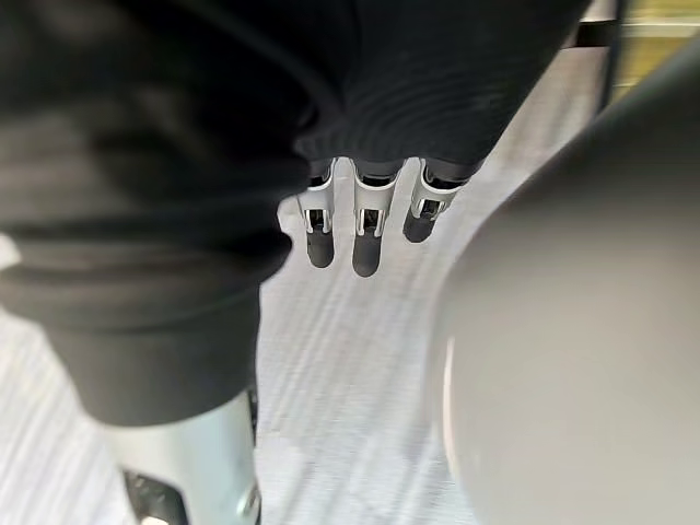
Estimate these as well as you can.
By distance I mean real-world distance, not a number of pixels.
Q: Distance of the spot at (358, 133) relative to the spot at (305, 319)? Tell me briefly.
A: Just about 0.664 metres.
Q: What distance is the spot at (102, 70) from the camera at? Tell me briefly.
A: About 0.033 metres.
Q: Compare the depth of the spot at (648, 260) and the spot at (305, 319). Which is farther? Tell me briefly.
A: the spot at (305, 319)
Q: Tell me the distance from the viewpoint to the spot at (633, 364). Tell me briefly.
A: I'd say 0.134 metres.
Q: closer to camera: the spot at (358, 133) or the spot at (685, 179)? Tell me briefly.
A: The spot at (358, 133) is closer to the camera.
